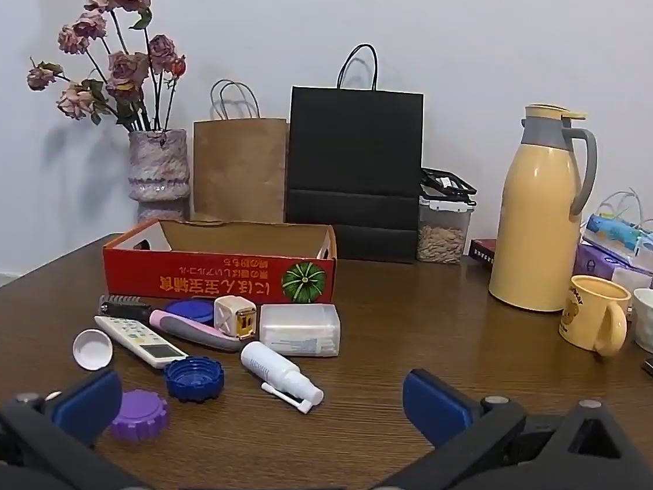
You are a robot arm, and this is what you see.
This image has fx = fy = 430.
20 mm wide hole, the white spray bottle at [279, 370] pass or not No
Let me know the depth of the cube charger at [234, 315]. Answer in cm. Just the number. 46.9
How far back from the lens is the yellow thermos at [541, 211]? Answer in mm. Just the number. 531
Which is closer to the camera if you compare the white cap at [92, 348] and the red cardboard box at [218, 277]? white cap
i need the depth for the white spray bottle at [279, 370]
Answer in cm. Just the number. 37.7
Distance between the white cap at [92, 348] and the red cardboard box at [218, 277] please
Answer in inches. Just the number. 8.5
